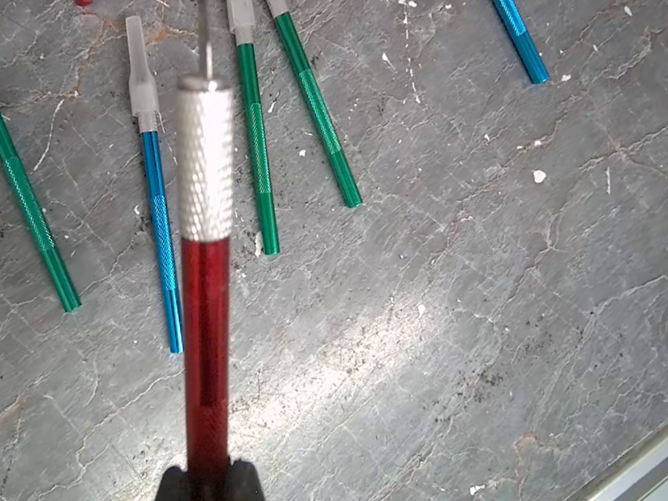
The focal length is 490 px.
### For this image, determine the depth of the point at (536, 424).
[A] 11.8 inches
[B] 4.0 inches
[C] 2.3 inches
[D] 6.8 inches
A

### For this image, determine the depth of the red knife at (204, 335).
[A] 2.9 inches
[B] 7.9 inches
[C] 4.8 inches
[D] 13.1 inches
A

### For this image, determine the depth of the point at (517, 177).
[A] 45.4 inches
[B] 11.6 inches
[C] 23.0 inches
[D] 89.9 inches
B

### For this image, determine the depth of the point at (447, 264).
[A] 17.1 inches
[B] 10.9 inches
B

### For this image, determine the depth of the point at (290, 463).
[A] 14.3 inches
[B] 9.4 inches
B

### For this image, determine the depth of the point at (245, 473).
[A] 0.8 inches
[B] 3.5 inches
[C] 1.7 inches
B

